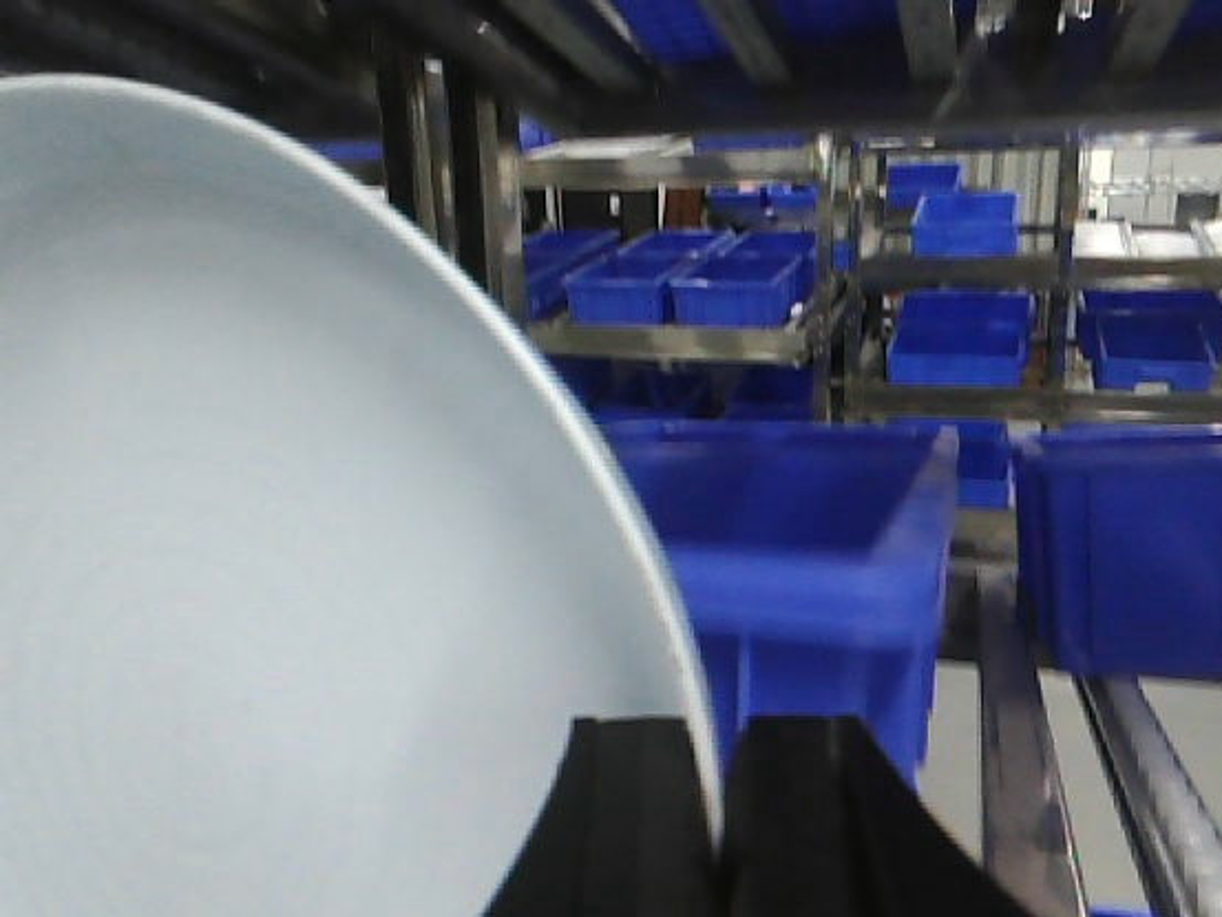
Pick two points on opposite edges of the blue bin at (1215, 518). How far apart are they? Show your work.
Actual span ≈ 18.6 cm
Edge pixels: (1213, 430), (1220, 677)
Apparent span = √((1220 − 1213)² + (677 − 430)²) = 247 px
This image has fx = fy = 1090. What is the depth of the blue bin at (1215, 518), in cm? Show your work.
Depth = focal length × actual span / apparent span = 1090 × 18.6 / 247 = 82.1 cm
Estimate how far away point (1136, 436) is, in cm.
84.9
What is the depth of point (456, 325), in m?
0.141
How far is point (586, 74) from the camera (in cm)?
94.7
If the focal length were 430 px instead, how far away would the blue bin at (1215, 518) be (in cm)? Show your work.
Depth = focal length × actual span / apparent span = 430 × 18.6 / 247 = 32.4 cm
